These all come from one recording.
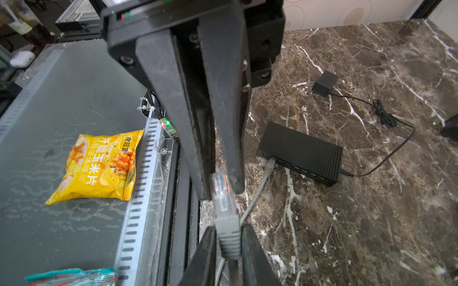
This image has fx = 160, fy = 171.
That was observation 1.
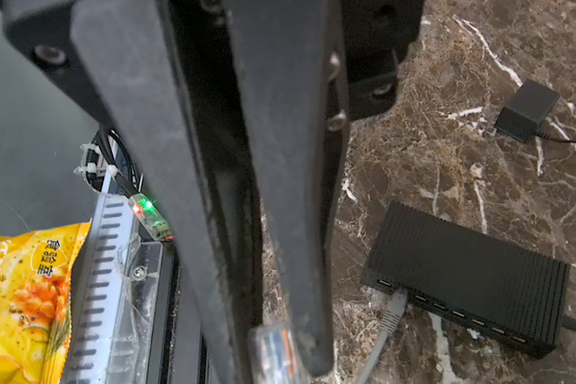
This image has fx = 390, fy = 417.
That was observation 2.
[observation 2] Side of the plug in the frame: right.
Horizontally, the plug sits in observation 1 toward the right.
